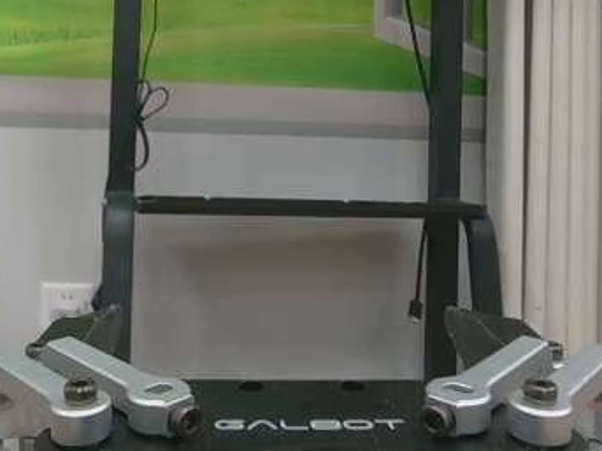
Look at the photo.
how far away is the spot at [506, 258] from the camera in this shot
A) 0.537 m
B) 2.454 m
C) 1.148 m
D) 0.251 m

C

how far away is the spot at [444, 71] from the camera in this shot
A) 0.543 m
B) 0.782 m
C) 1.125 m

C

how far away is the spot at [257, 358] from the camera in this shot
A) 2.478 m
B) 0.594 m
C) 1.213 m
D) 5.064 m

C

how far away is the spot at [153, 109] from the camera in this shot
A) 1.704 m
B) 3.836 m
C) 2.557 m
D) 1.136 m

D

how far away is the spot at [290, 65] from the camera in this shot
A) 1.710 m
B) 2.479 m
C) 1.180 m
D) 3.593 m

C

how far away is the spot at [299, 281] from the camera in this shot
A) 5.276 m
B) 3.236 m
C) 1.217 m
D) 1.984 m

C

